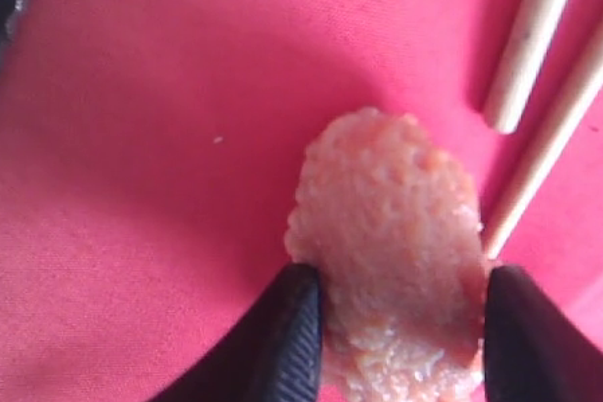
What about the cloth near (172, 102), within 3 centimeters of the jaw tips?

No.

